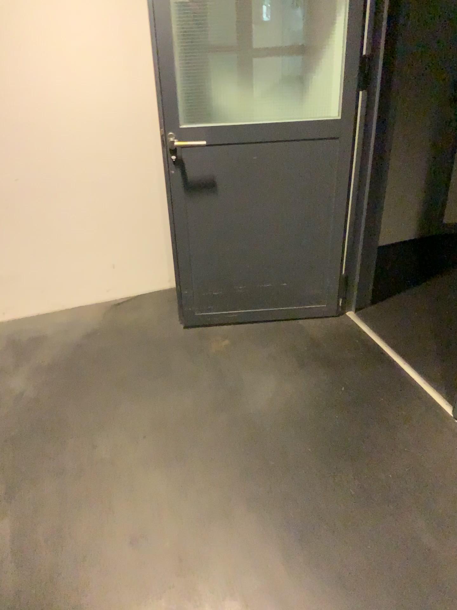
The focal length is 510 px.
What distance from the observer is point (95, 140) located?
8.64 ft

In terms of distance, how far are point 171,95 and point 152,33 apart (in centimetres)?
24

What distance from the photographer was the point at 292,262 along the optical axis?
2607 millimetres

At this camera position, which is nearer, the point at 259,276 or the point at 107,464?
the point at 107,464

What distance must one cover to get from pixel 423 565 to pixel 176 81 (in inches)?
79.5

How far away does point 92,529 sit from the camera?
5.64 feet

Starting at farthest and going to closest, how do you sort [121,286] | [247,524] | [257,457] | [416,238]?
[416,238], [121,286], [257,457], [247,524]

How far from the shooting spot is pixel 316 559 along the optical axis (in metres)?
1.59

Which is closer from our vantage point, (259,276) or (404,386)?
(404,386)

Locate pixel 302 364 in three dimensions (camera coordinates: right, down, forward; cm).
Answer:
(36, 32, 244)

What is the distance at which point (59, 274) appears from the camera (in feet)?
9.53

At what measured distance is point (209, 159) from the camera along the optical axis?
2309 mm

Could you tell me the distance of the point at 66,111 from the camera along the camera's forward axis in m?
2.52

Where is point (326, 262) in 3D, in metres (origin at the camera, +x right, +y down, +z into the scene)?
(0.51, -0.19, 2.64)

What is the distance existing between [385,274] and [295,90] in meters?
1.42

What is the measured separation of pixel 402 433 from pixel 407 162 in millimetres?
2014

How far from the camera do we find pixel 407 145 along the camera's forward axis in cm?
328

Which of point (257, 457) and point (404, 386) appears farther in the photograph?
point (404, 386)

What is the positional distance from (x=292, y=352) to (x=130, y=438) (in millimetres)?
901

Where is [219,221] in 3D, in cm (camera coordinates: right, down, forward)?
(-4, -37, 246)

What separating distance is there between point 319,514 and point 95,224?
192 centimetres

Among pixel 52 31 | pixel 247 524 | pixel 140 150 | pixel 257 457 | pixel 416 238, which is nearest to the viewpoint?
pixel 247 524

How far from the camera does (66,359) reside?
257 centimetres
